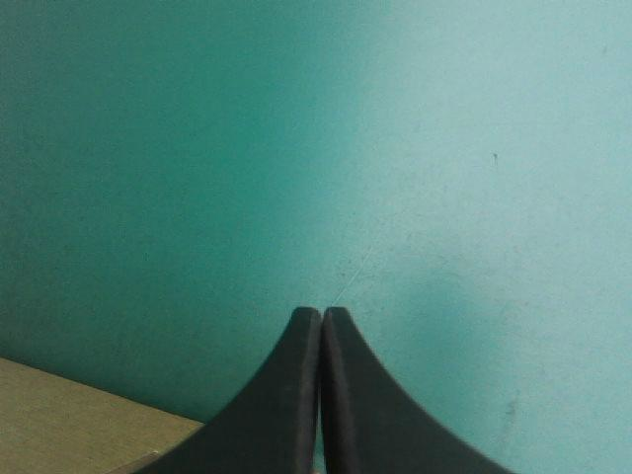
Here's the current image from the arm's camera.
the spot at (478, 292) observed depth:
29.4cm
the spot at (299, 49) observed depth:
35.0cm
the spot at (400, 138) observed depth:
32.3cm
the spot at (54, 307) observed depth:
35.1cm
